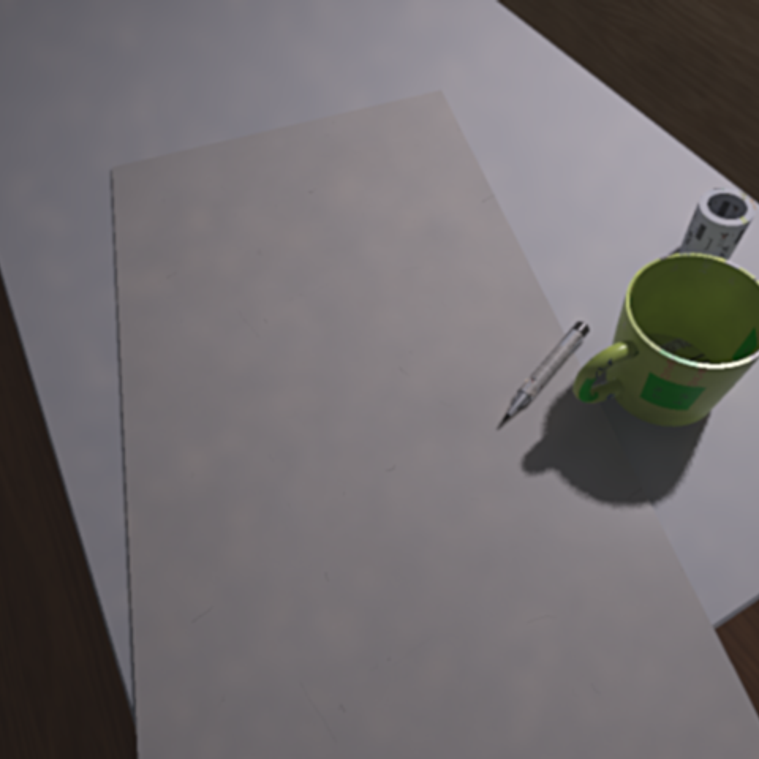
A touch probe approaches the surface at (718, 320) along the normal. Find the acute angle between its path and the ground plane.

roughly 4°

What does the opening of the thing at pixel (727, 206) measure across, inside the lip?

roughly 2.4 centimeters

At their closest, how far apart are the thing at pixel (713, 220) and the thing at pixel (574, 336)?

roughly 9.3 centimeters

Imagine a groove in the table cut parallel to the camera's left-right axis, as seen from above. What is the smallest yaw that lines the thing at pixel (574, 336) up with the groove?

roughly 49°

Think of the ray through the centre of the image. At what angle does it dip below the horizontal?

roughly 58°

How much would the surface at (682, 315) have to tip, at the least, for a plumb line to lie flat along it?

roughly 4°

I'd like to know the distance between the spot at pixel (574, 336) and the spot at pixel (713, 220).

roughly 11.3 centimeters

